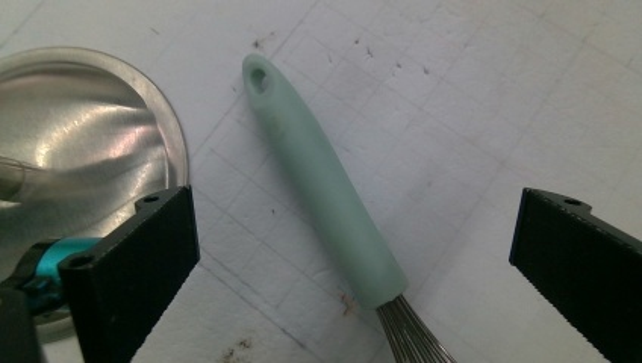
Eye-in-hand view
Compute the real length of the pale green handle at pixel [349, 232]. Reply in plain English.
The estimate for the length of the pale green handle at pixel [349, 232] is 4.9 inches.
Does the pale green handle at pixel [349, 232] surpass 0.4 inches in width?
Yes
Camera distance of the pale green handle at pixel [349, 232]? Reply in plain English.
The camera is separated from the pale green handle at pixel [349, 232] by 5.0 inches.
